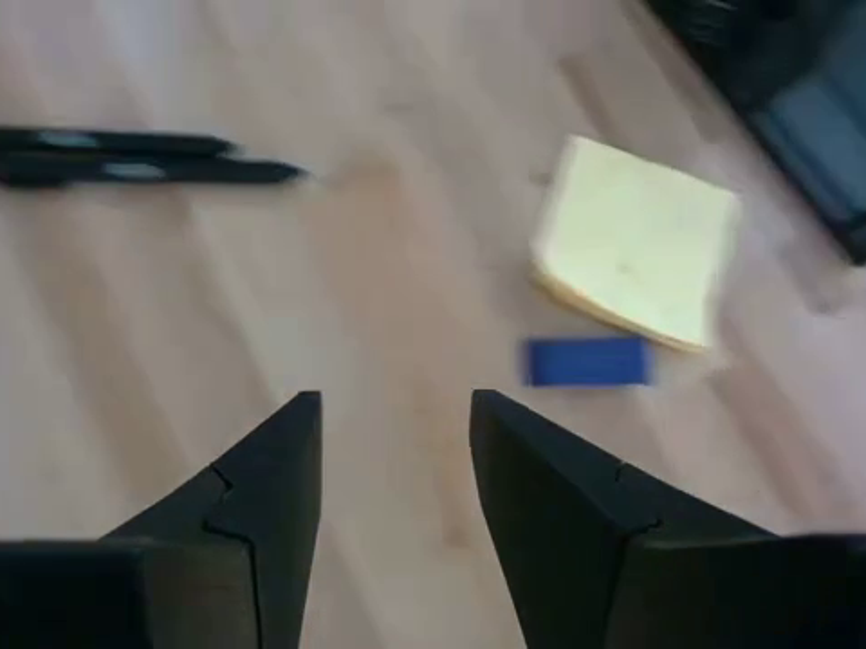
1. What's the approach distance from the fingertips to the small blue block seen at (569, 361)?
Roughly 12 cm.
2. What's the distance from the claw tips to the yellow sticky note seen at (634, 240)?
Roughly 18 cm.
3. Left of the end effector or right of it, where's the small blue block seen at (569, 361)?
Right.
